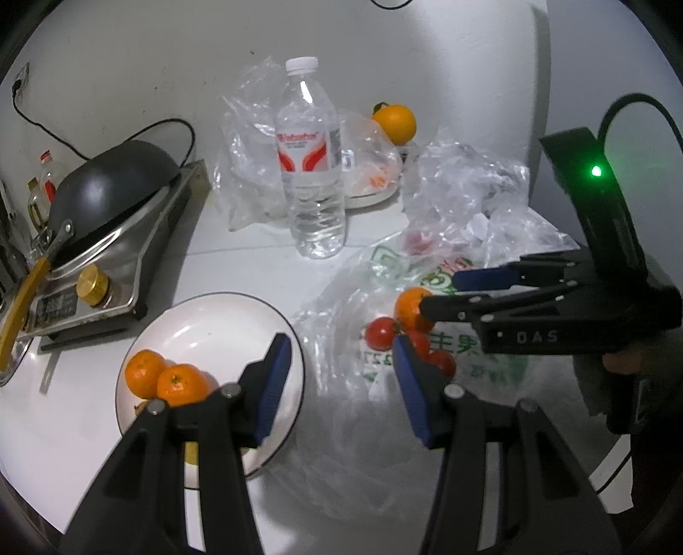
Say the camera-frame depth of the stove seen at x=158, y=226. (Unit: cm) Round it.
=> 26
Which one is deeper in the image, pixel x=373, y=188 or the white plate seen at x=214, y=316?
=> pixel x=373, y=188
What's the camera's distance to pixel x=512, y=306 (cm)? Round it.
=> 12
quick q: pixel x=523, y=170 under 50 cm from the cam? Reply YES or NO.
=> YES
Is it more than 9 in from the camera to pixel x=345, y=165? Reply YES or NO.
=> YES
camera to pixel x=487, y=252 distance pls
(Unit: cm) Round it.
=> 25
